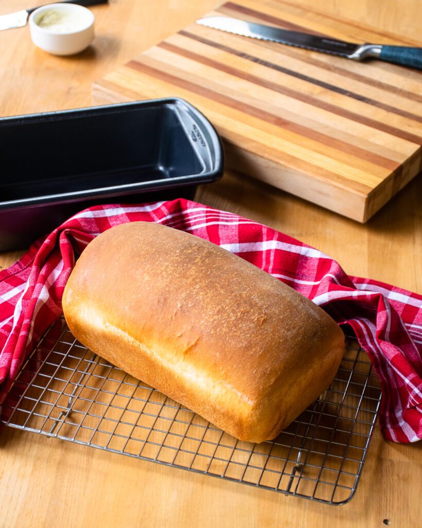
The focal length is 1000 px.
A gripper closing on the loaf of bread at (x=202, y=327) needs an opening of about 10.8cm.
The loaf of bread at (x=202, y=327) sits 69.5cm from the camera.
